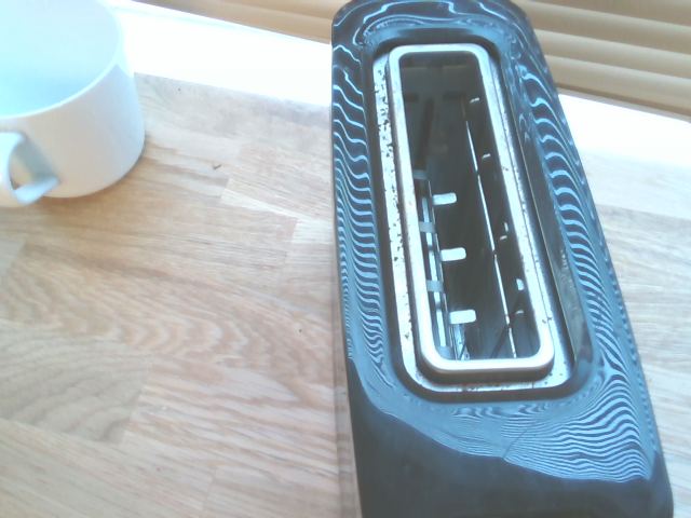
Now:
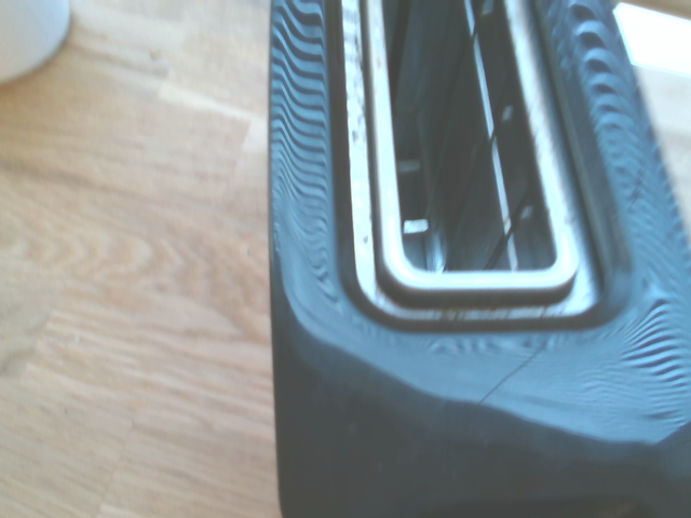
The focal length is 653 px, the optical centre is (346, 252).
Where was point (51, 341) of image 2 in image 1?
[143, 411]
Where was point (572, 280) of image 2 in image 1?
[552, 361]
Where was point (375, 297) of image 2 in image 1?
[416, 377]
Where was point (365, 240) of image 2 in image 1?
[407, 335]
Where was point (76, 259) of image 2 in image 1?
[160, 341]
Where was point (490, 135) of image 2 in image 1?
[492, 251]
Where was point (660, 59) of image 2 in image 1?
[643, 150]
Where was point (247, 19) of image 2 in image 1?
[291, 132]
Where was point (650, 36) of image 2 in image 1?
[633, 130]
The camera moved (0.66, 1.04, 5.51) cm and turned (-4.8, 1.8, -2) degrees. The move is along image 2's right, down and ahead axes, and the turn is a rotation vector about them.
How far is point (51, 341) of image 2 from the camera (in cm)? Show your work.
In image 1: (143, 411)
Lens distortion: small
Without the rotation = (143, 411) rotated by (4.8, -1.8, 2) degrees = (119, 348)
Shift in x = 119 - 51 = 68 px
Pixels from centre = 119 - 346 = -227 px
Depth = (focal length × move right - pixels from centre × move ahead) / shift = (653 × 0.66 - (-227) × 5.51) / 68 = (430.98 - (-1250.77)) / 68 = 1681.75 / 68 = 24.7 cm
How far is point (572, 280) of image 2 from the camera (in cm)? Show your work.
In image 1: (552, 361)
Lens distortion: small
Without the rotation = (552, 361) rotated by (4.8, -1.8, 2) degrees = (525, 311)
Shift in x = 525 - 572 = -47 px
Pixels from centre = 525 - 346 = 179 px
Depth = (focal length × move right - pixels from centre × move ahead) / shift = (653 × 0.66 - 179 × 5.51) / (-47) = (430.98 - 986.29) / (-47) = -555.31 / (-47) = 11.8 cm
